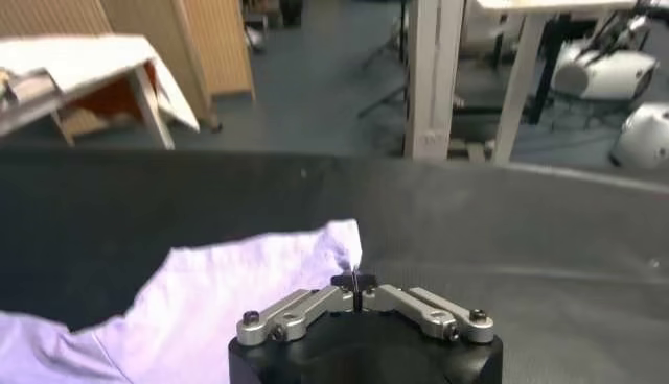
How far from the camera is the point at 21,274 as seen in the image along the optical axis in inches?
11.48

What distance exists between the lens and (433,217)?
0.302 m

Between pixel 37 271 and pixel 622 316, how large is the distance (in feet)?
1.455

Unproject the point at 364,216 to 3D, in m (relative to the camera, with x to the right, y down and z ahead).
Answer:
(0.024, 0.016, 0.311)

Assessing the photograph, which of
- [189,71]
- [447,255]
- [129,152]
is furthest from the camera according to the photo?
[189,71]

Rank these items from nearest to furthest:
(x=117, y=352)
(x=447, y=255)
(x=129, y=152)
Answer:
1. (x=117, y=352)
2. (x=447, y=255)
3. (x=129, y=152)

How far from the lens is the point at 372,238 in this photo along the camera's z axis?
287 millimetres

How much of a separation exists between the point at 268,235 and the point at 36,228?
246 mm

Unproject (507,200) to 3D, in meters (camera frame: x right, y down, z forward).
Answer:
(0.154, 0.002, 0.310)

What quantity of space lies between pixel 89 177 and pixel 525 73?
120.2 cm

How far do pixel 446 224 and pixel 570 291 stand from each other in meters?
0.098

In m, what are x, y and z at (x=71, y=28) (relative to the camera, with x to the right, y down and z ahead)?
(-1.438, -0.919, 1.847)

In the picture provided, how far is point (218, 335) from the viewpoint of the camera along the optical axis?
0.227m

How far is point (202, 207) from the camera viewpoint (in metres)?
0.345

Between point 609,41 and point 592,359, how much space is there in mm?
2072

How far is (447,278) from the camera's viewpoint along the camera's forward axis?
0.249 metres

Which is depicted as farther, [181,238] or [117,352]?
[181,238]

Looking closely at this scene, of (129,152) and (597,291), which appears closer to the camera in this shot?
(597,291)

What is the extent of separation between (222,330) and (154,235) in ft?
0.456

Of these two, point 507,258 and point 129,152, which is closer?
point 507,258

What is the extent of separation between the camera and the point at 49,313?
0.837 feet

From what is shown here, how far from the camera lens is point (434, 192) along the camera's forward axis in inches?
12.97

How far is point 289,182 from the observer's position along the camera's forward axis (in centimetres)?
36.8
